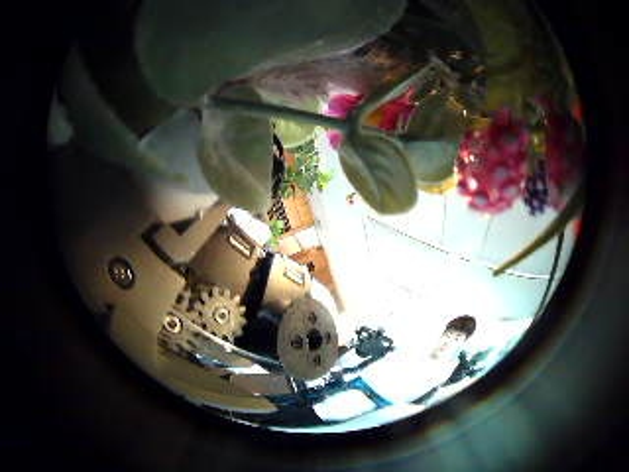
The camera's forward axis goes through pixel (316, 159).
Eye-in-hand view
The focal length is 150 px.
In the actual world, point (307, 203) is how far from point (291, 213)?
0.75 metres
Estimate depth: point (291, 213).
5.73 metres
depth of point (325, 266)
5.41 metres
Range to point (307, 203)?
5.94 metres
